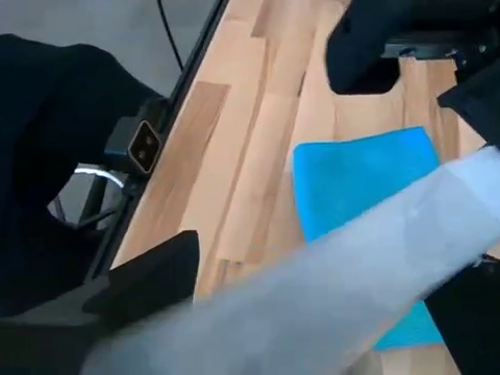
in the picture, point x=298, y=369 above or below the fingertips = below
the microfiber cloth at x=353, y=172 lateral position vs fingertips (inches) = 2.5 right
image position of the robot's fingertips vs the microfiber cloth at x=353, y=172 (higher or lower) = lower
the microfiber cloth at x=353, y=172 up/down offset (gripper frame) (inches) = 1.8 down
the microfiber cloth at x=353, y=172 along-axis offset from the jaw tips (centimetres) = 22.4
